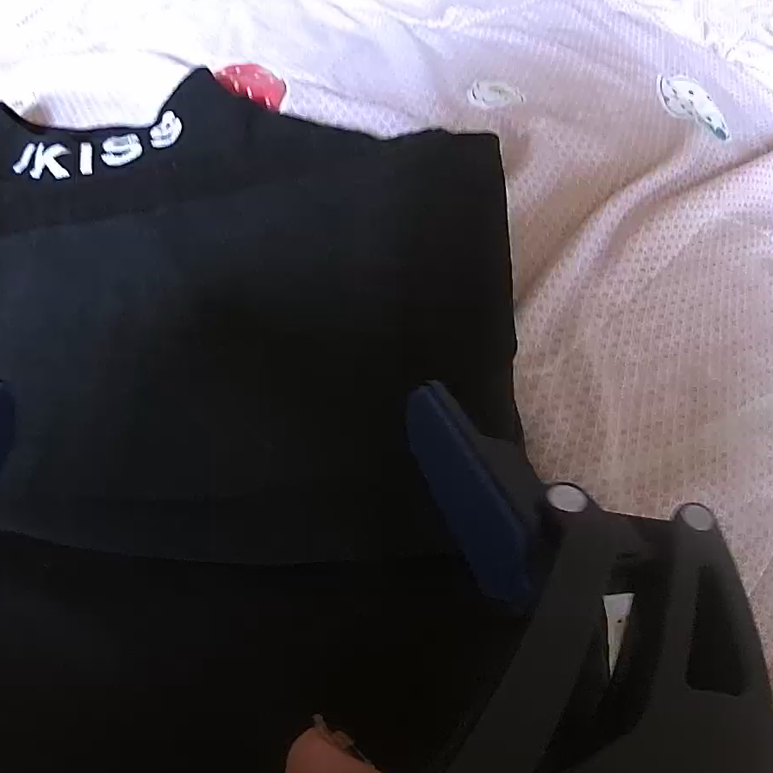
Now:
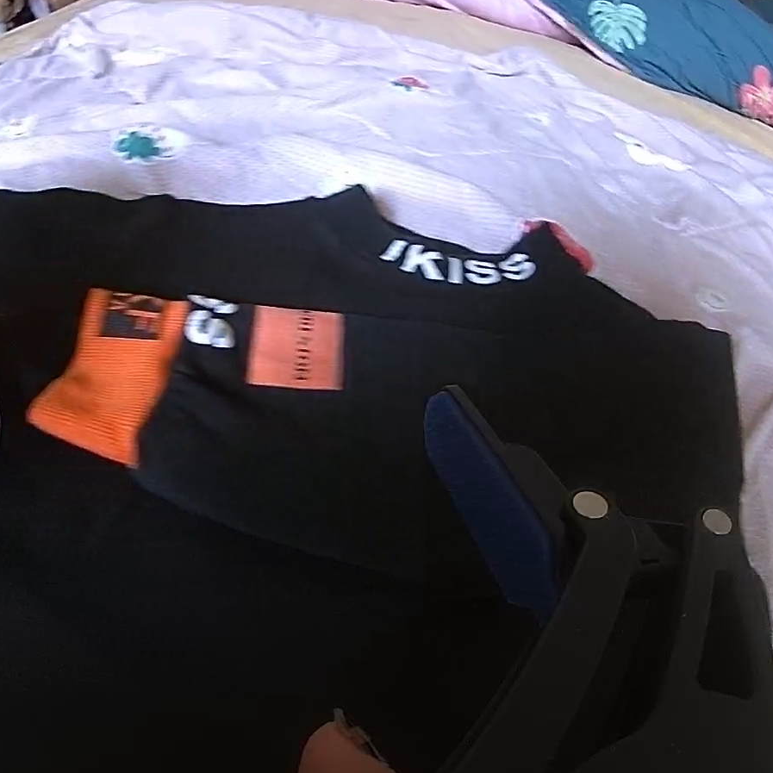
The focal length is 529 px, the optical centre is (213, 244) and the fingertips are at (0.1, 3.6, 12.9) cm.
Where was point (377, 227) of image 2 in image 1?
[13, 139]
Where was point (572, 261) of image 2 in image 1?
[248, 102]
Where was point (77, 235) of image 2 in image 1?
out of view
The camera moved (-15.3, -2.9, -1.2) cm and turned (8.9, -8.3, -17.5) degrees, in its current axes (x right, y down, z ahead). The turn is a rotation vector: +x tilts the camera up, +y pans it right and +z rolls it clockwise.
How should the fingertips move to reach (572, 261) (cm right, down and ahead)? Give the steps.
Same point in image 1: (248, 102)
Lens distortion: too large to triangulate
Depth ~ 26.5 cm
Right of the camera ~ 21.6 cm
Down from the camera ~ 1.1 cm
From the fingertips = (right, down, depth) - fingertips = (21.6, 1.1, 26.5) - (0.1, 3.6, 12.9) = (21.5, -2.5, 13.6) cm
Between the fingers? no
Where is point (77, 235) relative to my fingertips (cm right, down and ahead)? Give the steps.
Same point in image 1: out of view, so can't triangulate
Depth ~ 30.4 cm
Right of the camera ~ -8.0 cm
Down from the camera ~ -0.5 cm
From the fingertips = (right, down, depth) - fingertips = (-8.0, -0.5, 30.4) - (0.1, 3.6, 12.9) = (-8.1, -4.1, 17.5) cm
Between the fingers? no
